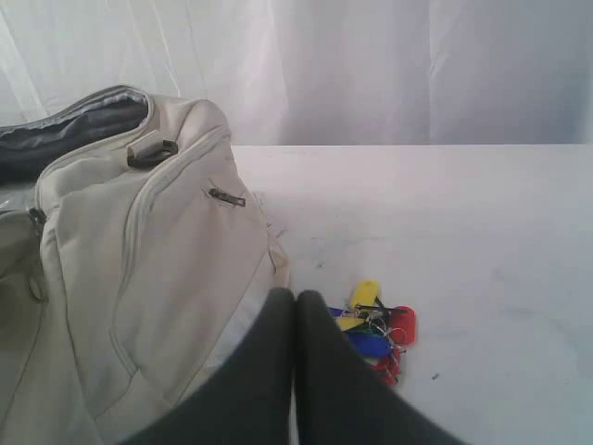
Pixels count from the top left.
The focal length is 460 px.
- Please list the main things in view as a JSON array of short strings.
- ["beige fabric item with dark fittings", "bunch of colourful plastic tags", "pale flat surface", "pale upright backdrop", "dark gripper part"]
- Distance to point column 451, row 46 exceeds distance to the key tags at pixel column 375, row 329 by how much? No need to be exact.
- 28 centimeters
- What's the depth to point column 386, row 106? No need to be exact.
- 75 centimeters
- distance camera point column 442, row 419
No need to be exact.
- 34 centimeters
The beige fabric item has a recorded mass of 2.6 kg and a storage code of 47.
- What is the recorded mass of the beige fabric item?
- The recorded mass of the beige fabric item is 2.6 kg.
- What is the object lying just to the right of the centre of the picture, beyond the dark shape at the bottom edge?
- It is a bunch of red, yellow and blue plastic tags, which appear to be key tags.
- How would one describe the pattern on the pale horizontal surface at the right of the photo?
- Plain, without a bold pattern
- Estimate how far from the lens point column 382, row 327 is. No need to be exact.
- 40 centimeters
